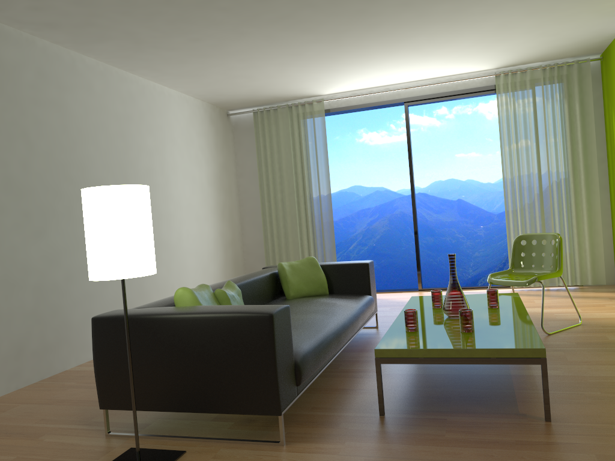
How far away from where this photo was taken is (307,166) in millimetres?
7094

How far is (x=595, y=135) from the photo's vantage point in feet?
19.7

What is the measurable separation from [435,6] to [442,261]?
918cm

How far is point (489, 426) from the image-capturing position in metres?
2.49

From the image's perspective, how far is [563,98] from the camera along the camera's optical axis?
20.2ft

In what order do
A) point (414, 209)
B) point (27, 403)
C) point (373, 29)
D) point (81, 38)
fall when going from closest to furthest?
point (27, 403), point (81, 38), point (373, 29), point (414, 209)

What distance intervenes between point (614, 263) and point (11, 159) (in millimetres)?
6193

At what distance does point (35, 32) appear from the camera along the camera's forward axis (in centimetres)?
409

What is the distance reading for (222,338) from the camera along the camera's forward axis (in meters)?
2.51

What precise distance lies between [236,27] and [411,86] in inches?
116

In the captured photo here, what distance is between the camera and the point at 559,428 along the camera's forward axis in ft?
7.89

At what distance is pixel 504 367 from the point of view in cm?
338

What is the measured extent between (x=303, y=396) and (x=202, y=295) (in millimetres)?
839

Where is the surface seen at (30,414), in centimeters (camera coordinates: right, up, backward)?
(-166, -111, -320)

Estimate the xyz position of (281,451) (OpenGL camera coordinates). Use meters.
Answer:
(-0.12, -1.00, -2.40)

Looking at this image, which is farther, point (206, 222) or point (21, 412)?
point (206, 222)

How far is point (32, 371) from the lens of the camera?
3.91m

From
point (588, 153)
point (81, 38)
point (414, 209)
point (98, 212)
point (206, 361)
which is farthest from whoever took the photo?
point (414, 209)

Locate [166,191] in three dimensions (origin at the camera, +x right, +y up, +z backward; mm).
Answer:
(-1529, 427, -5782)

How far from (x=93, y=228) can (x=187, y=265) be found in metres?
3.90

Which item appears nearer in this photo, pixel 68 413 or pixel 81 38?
pixel 68 413

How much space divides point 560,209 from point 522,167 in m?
0.64

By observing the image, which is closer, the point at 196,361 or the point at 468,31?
the point at 196,361
